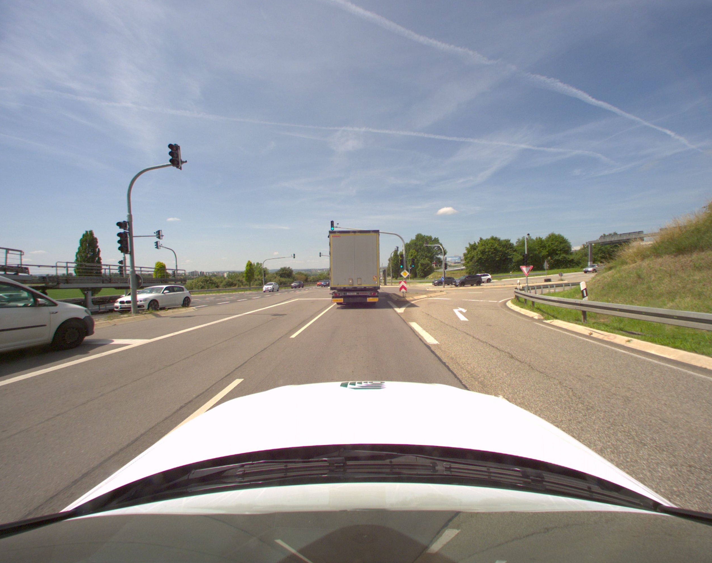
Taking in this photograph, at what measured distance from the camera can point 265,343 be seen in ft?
21.5

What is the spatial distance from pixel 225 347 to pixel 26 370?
3107 mm

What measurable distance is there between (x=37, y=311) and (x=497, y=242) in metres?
73.5

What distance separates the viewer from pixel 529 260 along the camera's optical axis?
212ft

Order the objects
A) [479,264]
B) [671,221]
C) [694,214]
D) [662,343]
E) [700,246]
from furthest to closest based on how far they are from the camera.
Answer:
1. [479,264]
2. [694,214]
3. [671,221]
4. [700,246]
5. [662,343]

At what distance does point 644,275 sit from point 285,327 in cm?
1415

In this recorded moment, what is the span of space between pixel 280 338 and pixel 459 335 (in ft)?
15.5

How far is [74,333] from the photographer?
6.40 meters

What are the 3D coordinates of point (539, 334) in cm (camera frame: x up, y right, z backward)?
(-139, 486, -721)

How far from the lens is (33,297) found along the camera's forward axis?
18.6 ft

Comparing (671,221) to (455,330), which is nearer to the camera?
(455,330)

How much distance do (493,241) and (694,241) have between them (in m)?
58.6

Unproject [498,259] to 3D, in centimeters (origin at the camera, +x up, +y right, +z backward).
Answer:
(521, 3334, -6369)

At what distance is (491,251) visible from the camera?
64.8m

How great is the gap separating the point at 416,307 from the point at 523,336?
7.63 metres

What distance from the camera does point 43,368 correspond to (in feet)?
16.1

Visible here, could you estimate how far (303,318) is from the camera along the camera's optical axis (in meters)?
10.8

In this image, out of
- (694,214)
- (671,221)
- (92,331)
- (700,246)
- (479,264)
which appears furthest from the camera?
(479,264)

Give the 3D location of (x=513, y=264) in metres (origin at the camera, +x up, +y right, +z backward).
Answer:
(4.10, 37.91, -65.44)

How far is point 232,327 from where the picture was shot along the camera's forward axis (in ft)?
29.2

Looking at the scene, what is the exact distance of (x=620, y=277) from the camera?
40.5 ft

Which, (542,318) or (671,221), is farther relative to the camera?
(671,221)

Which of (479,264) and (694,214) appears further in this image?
(479,264)
